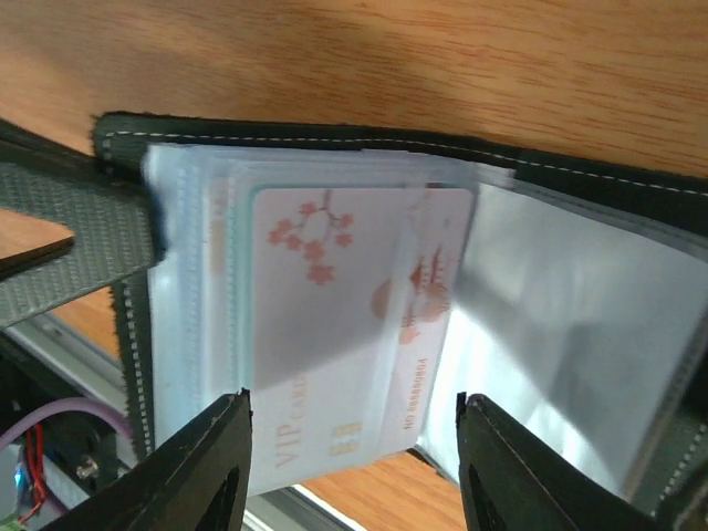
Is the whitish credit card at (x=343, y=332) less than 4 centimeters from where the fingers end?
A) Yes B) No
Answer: A
